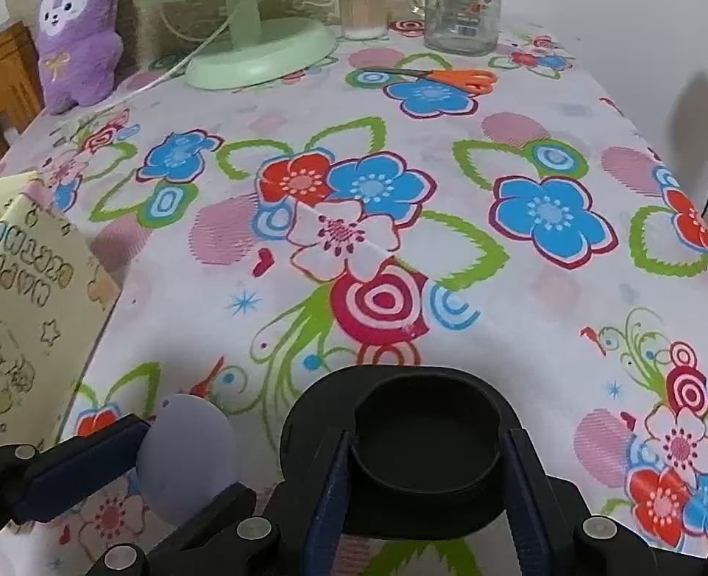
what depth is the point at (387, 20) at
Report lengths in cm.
51.0 centimeters

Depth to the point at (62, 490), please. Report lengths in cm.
10.5 centimeters

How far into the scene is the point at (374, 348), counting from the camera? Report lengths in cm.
21.1 centimeters

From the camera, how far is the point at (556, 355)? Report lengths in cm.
19.7 centimeters

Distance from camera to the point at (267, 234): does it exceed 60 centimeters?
no

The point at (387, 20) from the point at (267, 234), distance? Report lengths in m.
0.402 meters

